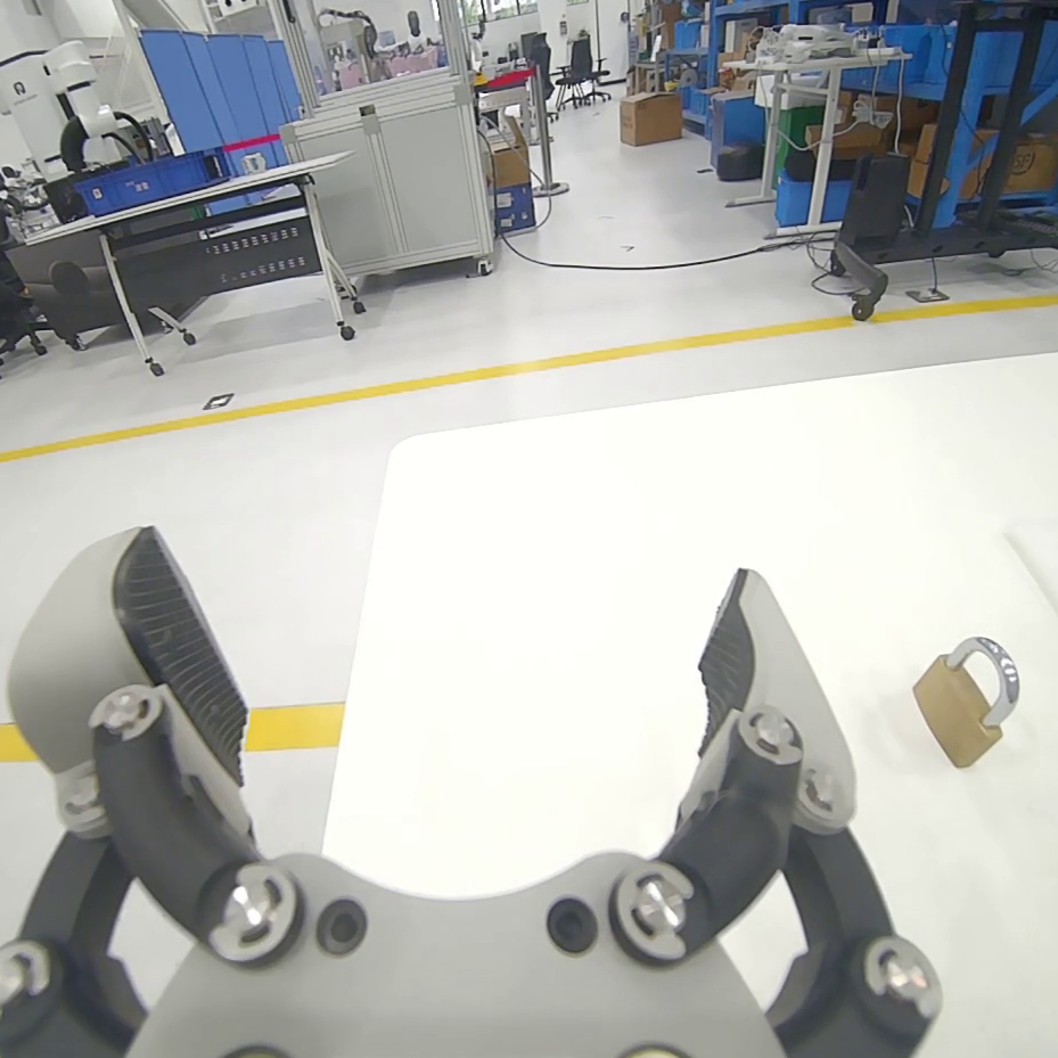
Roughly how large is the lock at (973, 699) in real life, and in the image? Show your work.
Physical size ≈ 4.2 cm
Opposite edges: (944, 655), (999, 738)
Size in the image = sqrt((999 - 944)^2 + (738 - 655)^2) = 100 px
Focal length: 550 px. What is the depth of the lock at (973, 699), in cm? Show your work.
Depth = focal length * physical size / size in the image = 550 * 4.2 / 100 = 23.1 cm
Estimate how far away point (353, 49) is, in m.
2.587
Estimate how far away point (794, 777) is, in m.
0.078
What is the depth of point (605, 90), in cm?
605.9
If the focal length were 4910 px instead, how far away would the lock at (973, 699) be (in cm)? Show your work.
Depth = focal length * physical size / size in the image = 4910 * 4.2 / 100 = 206.2 cm
